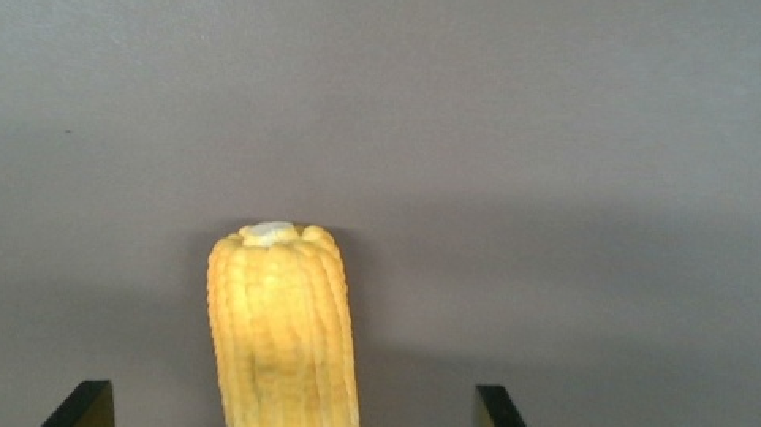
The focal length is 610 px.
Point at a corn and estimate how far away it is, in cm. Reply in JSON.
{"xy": [277, 277], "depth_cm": 20.8}
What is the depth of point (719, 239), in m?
0.25
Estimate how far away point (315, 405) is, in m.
0.21
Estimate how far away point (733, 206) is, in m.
0.24
